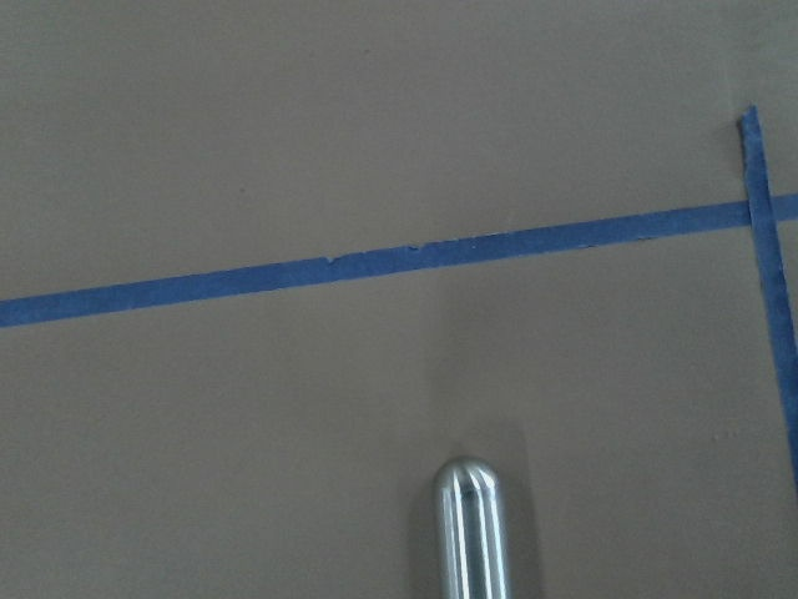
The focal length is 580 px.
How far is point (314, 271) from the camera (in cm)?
21.7
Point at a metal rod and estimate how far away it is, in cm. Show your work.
Location: (475, 568)
Edge pixels: (440, 532), (504, 526)
Span in the image = √((504 - 440)² + (532 - 526)²) = 64 px
Real span ≈ 2.3 cm
Depth = focal length × real span / span in the image = 580 × 2.3 / 64 = 20.8 cm
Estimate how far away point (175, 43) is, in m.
0.219
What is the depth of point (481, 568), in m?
0.199
